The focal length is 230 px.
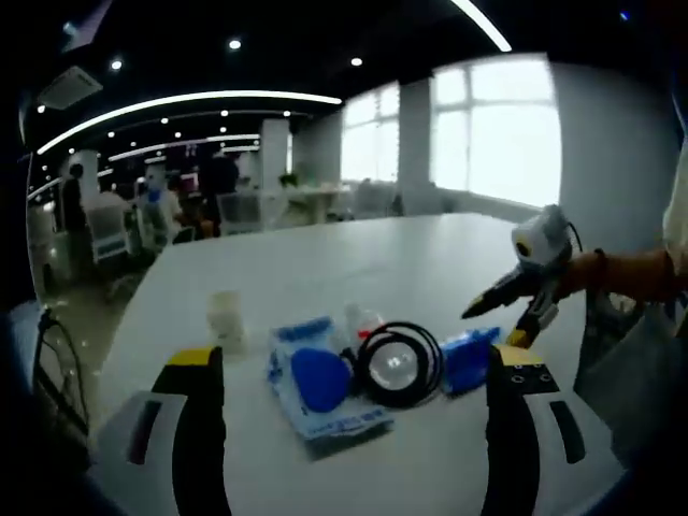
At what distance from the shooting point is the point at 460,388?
9.24 inches

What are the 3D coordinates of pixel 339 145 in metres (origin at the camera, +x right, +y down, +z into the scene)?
(-0.293, -2.303, 4.557)

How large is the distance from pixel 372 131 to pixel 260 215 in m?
2.72

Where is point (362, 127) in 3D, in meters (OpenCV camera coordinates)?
(0.188, -2.333, 3.818)

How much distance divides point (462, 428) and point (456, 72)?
128.82 inches

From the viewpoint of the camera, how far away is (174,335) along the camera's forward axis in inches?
11.79

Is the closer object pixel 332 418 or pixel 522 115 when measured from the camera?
pixel 332 418

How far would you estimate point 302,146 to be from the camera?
19.356 feet

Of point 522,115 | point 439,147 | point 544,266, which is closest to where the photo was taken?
point 544,266

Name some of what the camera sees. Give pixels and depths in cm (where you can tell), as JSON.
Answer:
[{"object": "white table", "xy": [431, 259], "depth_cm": 72.5}, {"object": "blue tissue pack", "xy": [469, 357], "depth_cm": 27.6}, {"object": "clear bottle", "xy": [363, 321]}, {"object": "black cable coil", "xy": [400, 364]}, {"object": "small white cup", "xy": [225, 319], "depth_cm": 27.9}]

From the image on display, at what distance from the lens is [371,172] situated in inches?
151.05

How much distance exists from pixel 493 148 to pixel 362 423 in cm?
265.2

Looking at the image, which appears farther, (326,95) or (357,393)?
(326,95)

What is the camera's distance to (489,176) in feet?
6.82

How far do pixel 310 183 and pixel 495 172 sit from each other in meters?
2.79

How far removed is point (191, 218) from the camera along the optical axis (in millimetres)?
1954

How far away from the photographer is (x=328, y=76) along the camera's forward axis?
10.391ft

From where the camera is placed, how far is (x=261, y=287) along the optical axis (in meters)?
0.51
